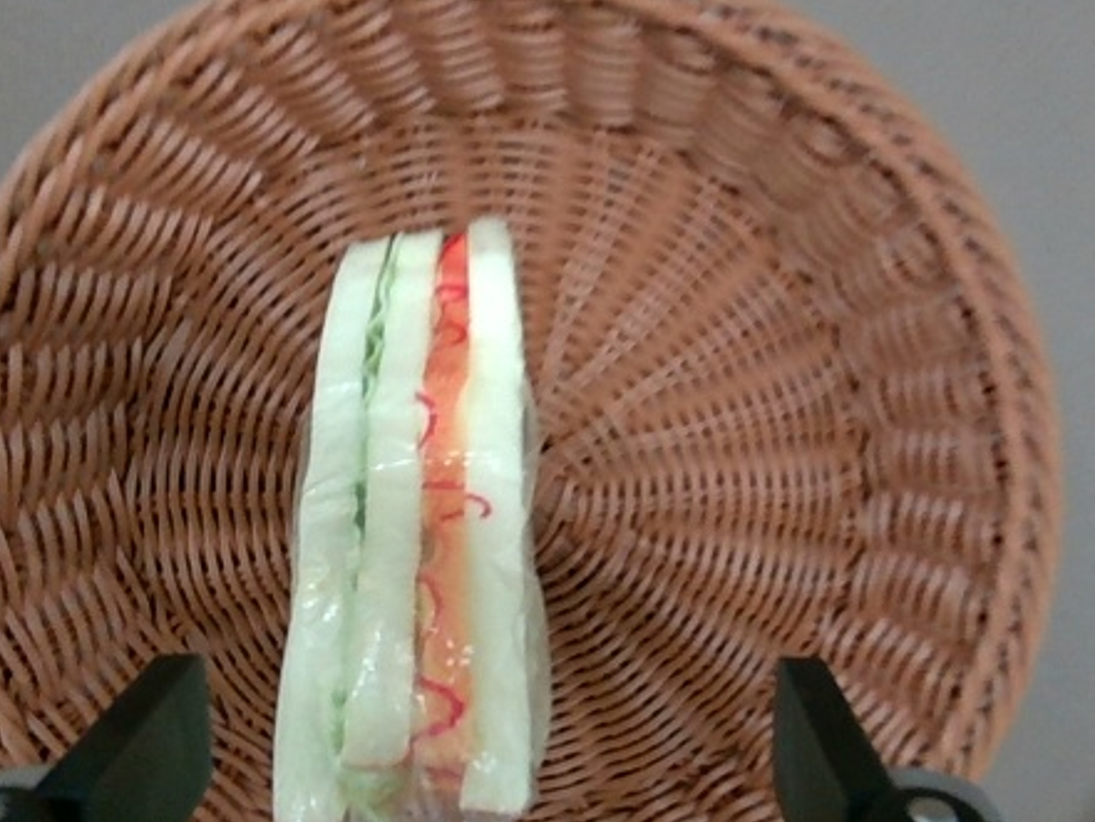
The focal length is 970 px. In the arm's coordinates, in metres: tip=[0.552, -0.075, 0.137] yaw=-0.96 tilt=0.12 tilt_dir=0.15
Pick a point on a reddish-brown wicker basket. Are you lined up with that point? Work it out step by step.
Reddish-brown wicker basket: pixel (813, 329)
Spot straight below the gripper: (501, 617)
Offset right in the image ≈ 0.092 m
Offset up in the image ≈ 0.054 m
Image right, in the arm's axes = (cos(yaw), sin(yaw)) = (cos(-0.96), sin(-0.96)) = (0.574, -0.819)
Image up, in the arm's axes = (-sin(yaw), cos(yaw)) = (0.819, 0.574)
Move = offset right × image right + offset up × image up = 0.092 × (0.574, -0.819) + 0.054 × (0.819, 0.574) = (0.097, -0.044) m
New position = tip + move = (0.552, -0.075) + (0.097, -0.044) = (0.649, -0.119) m
Distance to move = √(0.097² + (-0.044)²) = 0.107 m
Lined up (within 0.02 m)? 0.107 ≥ 0.02, so no
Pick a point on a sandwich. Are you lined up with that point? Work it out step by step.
Sandwich: pixel (410, 530)
Spot straight below the gripper: (501, 617)
Offset right in the image ≈ -0.018 m
Offset up in the image ≈ 0.016 m
Image right, in the arm's axes = (cos(yaw), sin(yaw)) = (cos(-0.96), sin(-0.96)) = (0.574, -0.819)
Image up, in the arm's axes = (-sin(yaw), cos(yaw)) = (0.819, 0.574)
Move = offset right × image right + offset up × image up = -0.018 × (0.574, -0.819) + 0.016 × (0.819, 0.574) = (0.003, 0.024) m
New position = tip + move = (0.552, -0.075) + (0.003, 0.024) = (0.555, -0.051) m
Distance to move = √(0.003² + 0.024²) = 0.024 m
Lined up (within 0.02 m)? 0.024 ≥ 0.02, so no
